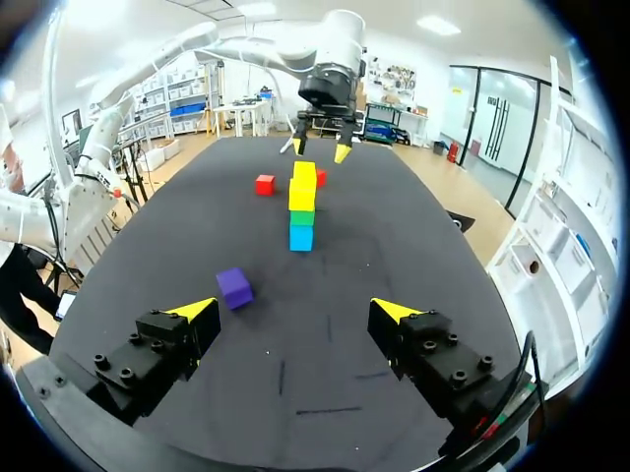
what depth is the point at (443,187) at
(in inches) 86.0 inches
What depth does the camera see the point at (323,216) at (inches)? 13.6 inches
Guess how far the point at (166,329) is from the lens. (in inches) 2.2 inches
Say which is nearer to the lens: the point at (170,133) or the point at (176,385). the point at (176,385)
